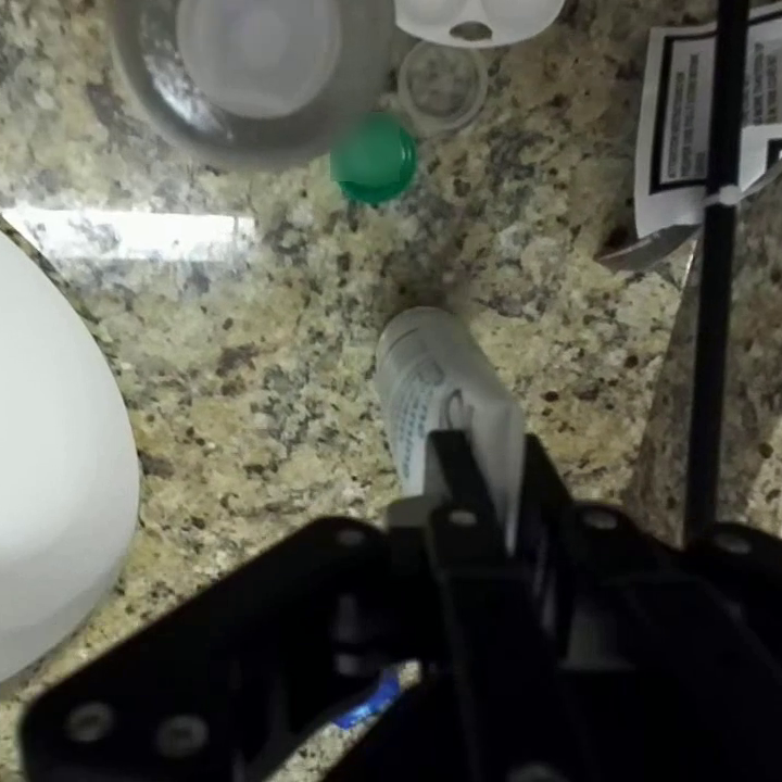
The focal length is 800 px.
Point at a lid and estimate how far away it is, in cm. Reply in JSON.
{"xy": [259, 45], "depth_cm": 12.6}
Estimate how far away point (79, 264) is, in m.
0.299
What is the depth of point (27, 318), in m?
0.308
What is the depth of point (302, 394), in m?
0.336
